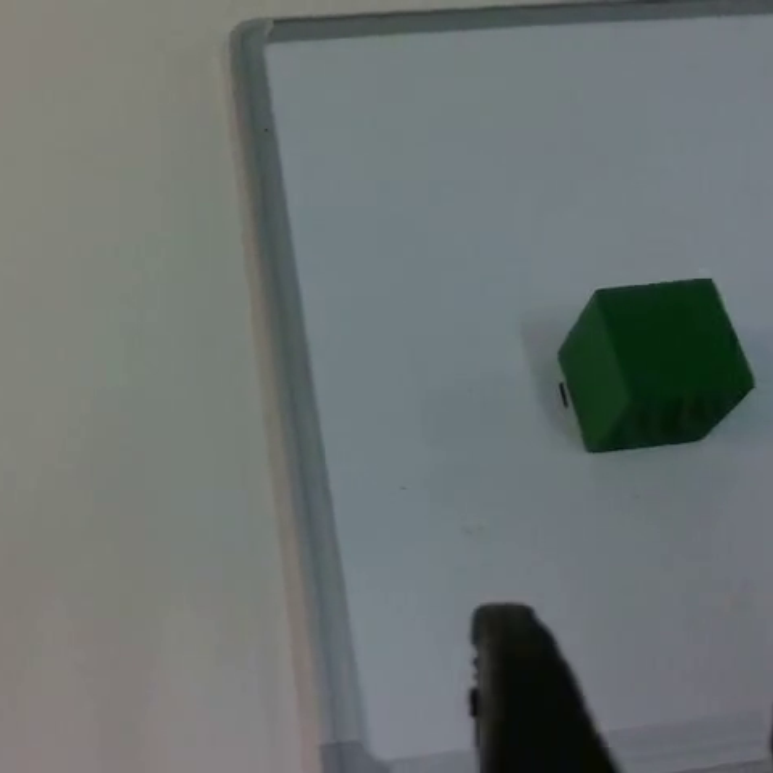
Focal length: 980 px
Measured across, the green cube comes to 0.070 meters.
